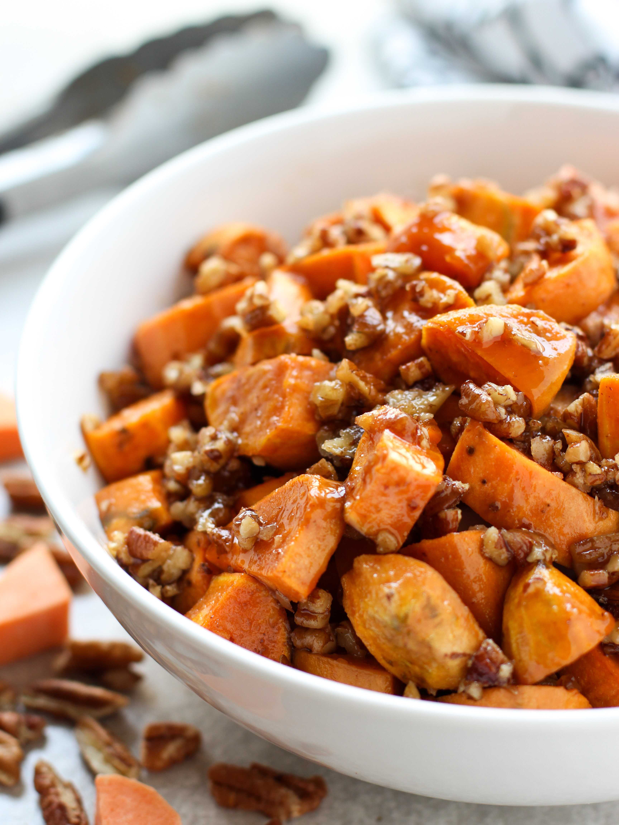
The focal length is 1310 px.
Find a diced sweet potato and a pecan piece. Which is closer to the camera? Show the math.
Diced sweet potato: at (501, 350), depth ≈ 29.3 cm
Pecan piece: at (72, 699), depth ≈ 33.9 cm
Compare the depths: 29.3 < 33.9
Closer: diced sweet potato
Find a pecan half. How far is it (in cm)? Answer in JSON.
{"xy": [167, 744], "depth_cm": 32.3}
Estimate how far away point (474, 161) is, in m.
0.414
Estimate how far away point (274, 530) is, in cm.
28.7
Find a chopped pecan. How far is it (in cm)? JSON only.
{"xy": [104, 750], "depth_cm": 32.5}
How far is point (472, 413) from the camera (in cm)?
28.8
